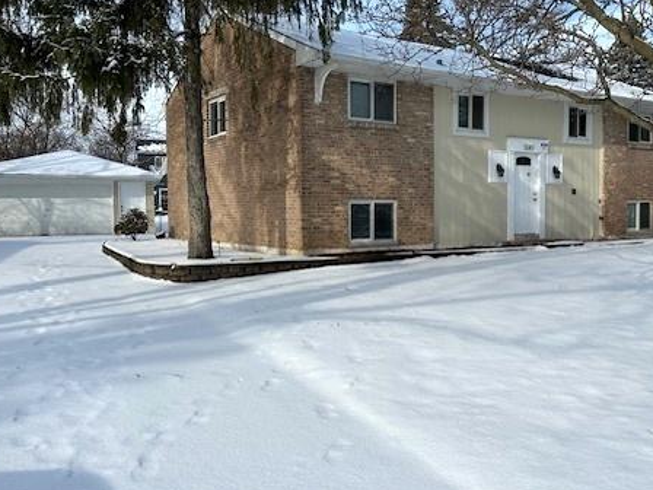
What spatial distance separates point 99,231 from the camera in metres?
26.1

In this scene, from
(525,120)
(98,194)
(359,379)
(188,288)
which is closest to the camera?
(359,379)

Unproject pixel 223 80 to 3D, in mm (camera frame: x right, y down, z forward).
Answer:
(-2219, -3569, 14284)

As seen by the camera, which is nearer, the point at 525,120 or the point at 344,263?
the point at 344,263

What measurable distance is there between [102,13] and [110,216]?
1716 centimetres

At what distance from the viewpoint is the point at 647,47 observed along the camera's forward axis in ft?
17.7

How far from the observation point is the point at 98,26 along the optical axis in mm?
9828

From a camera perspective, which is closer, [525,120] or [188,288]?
[188,288]

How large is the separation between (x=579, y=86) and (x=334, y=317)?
11021 mm

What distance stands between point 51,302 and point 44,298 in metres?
0.46

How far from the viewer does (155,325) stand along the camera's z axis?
22.7 feet

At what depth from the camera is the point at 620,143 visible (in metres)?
15.4

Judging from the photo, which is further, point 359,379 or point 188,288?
point 188,288

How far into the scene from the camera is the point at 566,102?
1462cm

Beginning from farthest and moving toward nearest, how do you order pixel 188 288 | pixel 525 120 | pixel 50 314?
pixel 525 120
pixel 188 288
pixel 50 314

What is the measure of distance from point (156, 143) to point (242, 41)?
39.4m

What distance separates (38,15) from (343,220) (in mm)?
5834

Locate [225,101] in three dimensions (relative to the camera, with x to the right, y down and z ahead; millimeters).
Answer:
(-2218, -3170, 14498)

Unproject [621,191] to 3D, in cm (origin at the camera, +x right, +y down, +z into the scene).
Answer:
(728, -131, 1552)

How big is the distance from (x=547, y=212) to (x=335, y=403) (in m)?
11.5

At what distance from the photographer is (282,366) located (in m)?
5.22

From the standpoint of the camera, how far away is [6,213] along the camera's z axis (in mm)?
25277

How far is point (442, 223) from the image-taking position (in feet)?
42.8
